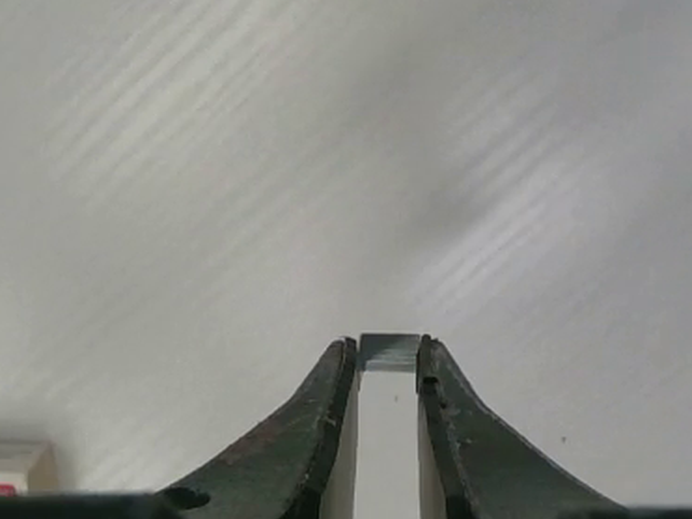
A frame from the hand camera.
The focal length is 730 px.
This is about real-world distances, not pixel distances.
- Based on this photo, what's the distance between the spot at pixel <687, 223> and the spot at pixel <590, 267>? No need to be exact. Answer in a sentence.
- The distance of the spot at pixel <687, 223> from the spot at pixel <590, 267> is about 3 centimetres.
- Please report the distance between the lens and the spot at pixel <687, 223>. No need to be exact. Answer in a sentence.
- The spot at pixel <687, 223> appears at a camera distance of 19 centimetres.
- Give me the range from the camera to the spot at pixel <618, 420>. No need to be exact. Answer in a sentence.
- The spot at pixel <618, 420> sits 22 centimetres from the camera.
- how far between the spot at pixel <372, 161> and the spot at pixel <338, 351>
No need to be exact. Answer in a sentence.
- The distance separating the spot at pixel <372, 161> and the spot at pixel <338, 351> is roughly 7 centimetres.
